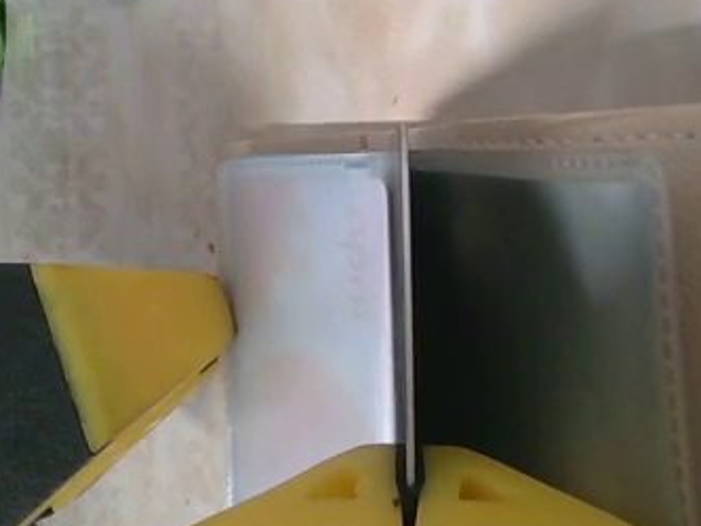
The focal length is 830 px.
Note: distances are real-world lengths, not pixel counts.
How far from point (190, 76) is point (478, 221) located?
0.13 m

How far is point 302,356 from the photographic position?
0.16 m

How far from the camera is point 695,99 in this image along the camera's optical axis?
8.9cm

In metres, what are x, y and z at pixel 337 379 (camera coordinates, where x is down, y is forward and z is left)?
(0.021, 0.153, 0.002)

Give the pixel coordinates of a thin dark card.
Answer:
[405,297]

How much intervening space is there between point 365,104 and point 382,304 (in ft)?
0.12

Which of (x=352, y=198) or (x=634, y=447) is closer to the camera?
(x=634, y=447)

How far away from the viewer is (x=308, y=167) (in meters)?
0.15

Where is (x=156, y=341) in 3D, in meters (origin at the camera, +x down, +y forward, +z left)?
(0.015, 0.161, 0.036)

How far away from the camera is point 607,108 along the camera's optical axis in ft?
0.33

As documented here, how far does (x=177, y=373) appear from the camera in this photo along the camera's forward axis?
6.38 inches

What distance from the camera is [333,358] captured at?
153 mm

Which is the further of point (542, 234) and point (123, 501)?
point (123, 501)

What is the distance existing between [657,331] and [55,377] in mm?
104

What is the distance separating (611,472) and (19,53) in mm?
403

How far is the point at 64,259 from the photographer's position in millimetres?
374

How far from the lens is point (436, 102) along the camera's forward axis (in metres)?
0.13

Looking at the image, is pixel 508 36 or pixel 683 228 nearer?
pixel 683 228
